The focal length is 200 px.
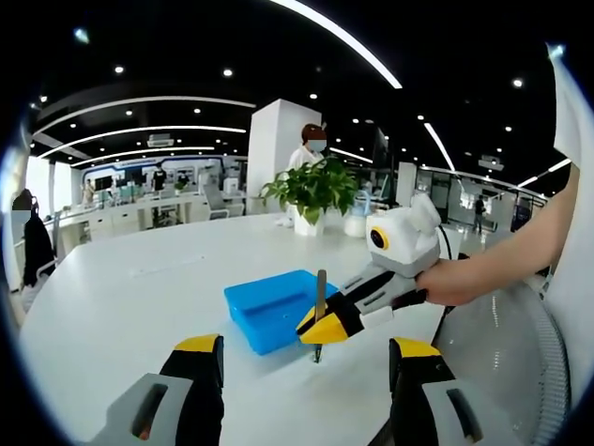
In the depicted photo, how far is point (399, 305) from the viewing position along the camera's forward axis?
0.17 m

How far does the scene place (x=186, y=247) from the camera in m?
0.64

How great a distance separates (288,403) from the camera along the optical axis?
15.1cm

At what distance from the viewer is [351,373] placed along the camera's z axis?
194 mm

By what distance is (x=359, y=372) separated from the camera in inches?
7.62

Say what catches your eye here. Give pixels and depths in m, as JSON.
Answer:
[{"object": "tweezers", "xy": [319, 308], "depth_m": 0.192}]

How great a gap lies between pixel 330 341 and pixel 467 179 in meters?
6.06

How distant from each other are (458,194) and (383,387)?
5.94 m

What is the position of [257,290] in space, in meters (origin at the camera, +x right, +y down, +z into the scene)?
(-0.070, 0.117, 0.327)

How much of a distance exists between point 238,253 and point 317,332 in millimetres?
487

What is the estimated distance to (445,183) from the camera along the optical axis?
4334mm

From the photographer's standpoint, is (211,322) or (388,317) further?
(211,322)

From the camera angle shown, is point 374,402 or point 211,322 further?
point 211,322

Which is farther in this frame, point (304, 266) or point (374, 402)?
point (304, 266)

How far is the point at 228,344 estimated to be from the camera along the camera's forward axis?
23.9 centimetres

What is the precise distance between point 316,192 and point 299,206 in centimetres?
9.0

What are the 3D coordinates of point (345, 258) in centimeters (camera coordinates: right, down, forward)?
(15.3, 11.1, 59.9)

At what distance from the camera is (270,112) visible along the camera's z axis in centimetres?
309.9
